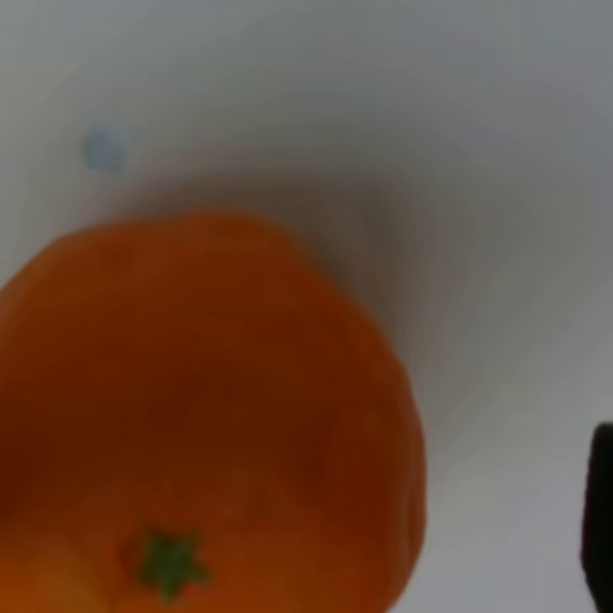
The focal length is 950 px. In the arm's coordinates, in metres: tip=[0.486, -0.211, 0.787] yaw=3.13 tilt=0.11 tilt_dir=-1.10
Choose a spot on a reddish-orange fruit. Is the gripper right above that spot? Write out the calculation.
Reddish-orange fruit: pixel (178, 430)
Where the gripper would land: (225, 485)
Gap right in the image ≈ -0.006 m
Gap up in the image ≈ 0.006 m
Image right, in the arm's axes = (cos(yaw), sin(yaw)) = (cos(3.13), sin(3.13)) = (-1.000, 0.012)
Image up, in the arm's axes = (-sin(yaw), cos(yaw)) = (-0.012, -1.000)
Move = gap right · image right + gap up · image up = -0.006 · (-1.000, 0.012) + 0.006 · (-0.012, -1.000) = (0.006, -0.006) m
Goal = tip + move = (0.486, -0.211) + (0.006, -0.006) = (0.492, -0.217) m
Distance to move = √(0.006² + (-0.006)²) = 0.008 m
Lined up (within 0.02 m)? 0.008 < 0.02, so yes
